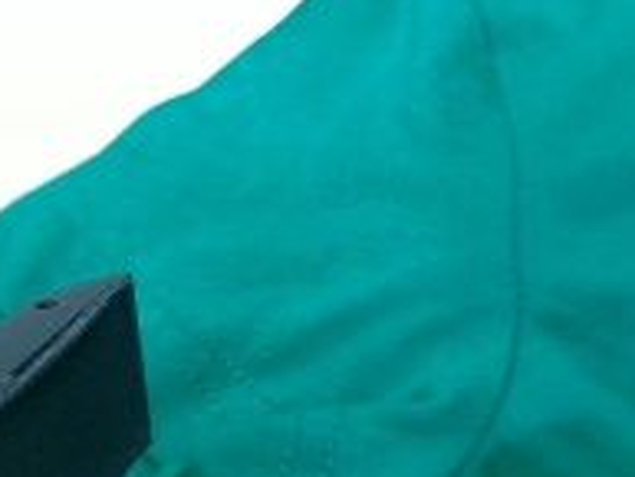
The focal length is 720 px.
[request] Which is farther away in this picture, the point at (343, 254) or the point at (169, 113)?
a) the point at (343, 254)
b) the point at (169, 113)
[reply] b) the point at (169, 113)
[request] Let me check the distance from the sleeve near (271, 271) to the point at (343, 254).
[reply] 0.015 metres
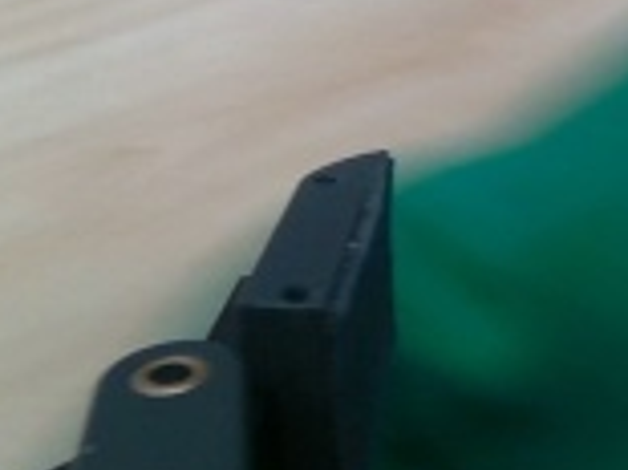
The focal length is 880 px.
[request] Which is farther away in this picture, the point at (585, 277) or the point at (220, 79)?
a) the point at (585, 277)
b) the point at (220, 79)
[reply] b) the point at (220, 79)
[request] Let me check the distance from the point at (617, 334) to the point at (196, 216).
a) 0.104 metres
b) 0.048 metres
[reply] a) 0.104 metres
